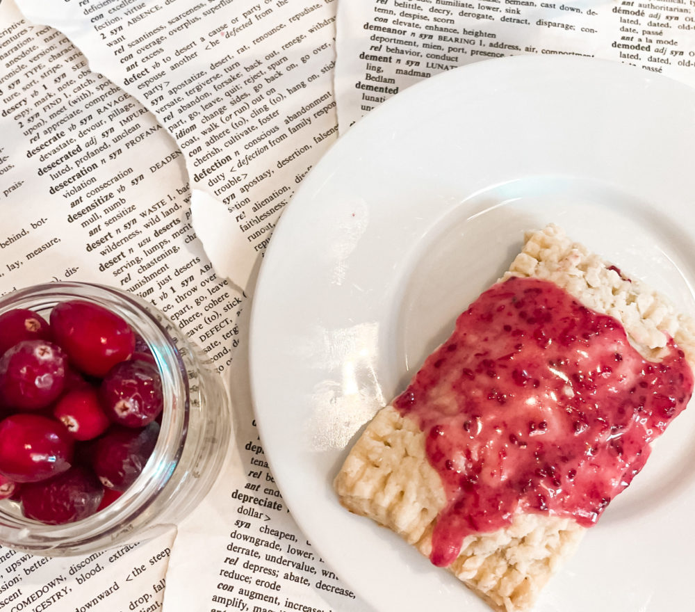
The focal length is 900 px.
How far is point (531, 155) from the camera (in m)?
0.238
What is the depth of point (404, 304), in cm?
23.8
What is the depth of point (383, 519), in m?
0.219
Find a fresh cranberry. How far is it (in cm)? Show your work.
Location: (92, 336)
Endpoints: (53, 309), (126, 359)
Apparent span = sqrt((126 - 53)^2 + (359 - 309)^2) = 88 px
Physical span ≈ 1.9 cm
Depth = focal length * physical span / apparent span = 900 * 1.9 / 88 = 19.4 cm
